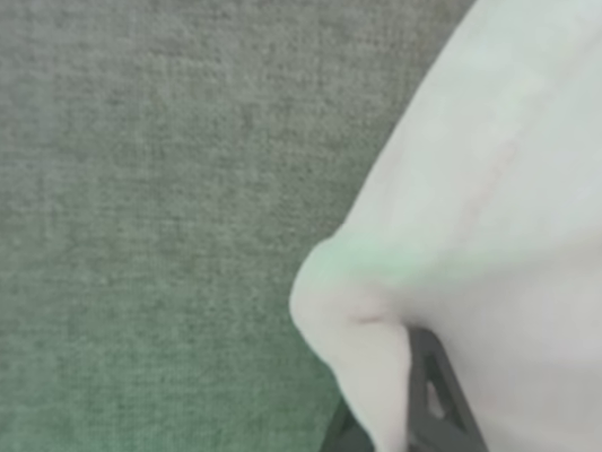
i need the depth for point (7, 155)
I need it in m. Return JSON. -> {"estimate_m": 0.095}
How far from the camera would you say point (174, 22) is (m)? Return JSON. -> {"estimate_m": 0.092}
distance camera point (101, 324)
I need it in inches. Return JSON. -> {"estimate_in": 3.7}
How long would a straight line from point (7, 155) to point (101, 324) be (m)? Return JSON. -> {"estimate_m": 0.029}
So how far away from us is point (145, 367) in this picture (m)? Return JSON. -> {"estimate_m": 0.094}
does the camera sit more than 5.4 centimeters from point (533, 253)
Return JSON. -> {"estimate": true}
